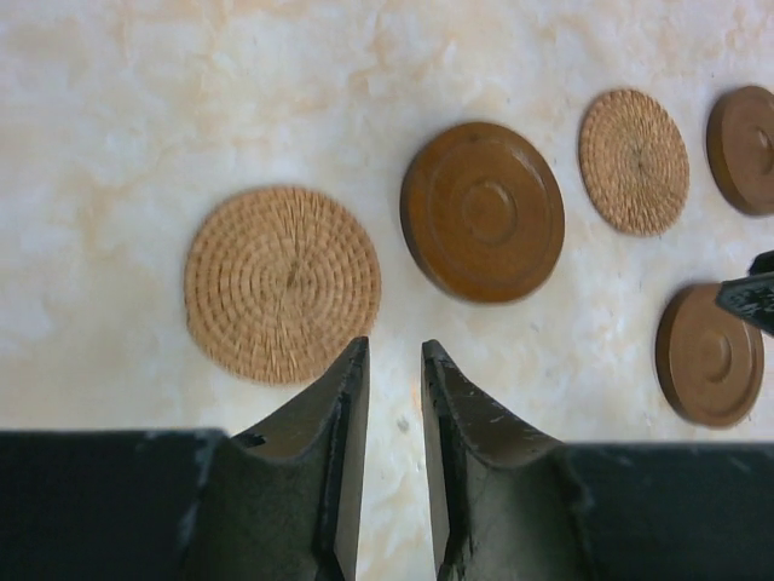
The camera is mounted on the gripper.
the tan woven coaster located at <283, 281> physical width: 0.095 metres
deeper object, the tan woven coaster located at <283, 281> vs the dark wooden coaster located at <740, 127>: the dark wooden coaster
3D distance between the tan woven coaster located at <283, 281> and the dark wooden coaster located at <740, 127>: 0.387 metres
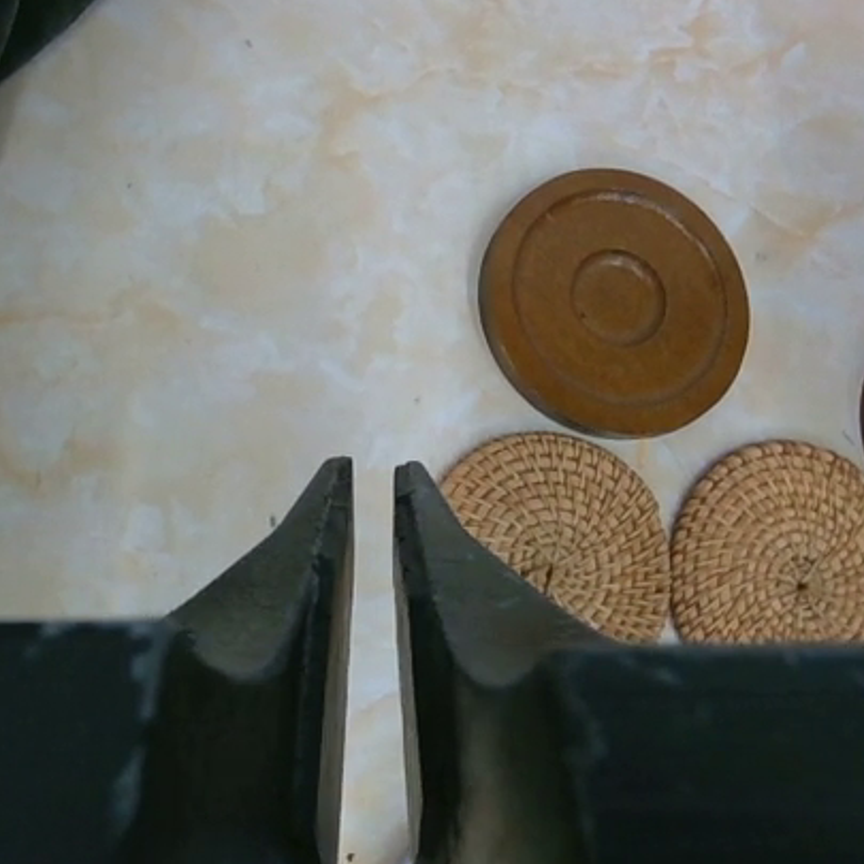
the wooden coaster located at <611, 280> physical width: 0.109 metres
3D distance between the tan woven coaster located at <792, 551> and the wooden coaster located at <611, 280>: 0.126 metres
